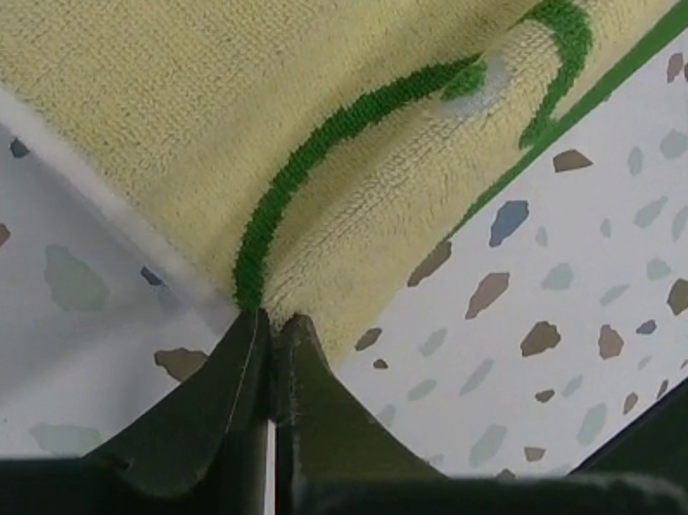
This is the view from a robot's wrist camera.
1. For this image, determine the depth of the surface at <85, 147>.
roughly 0.140 meters
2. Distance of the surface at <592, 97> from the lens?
roughly 0.220 meters
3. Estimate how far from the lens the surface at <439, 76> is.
roughly 0.170 meters
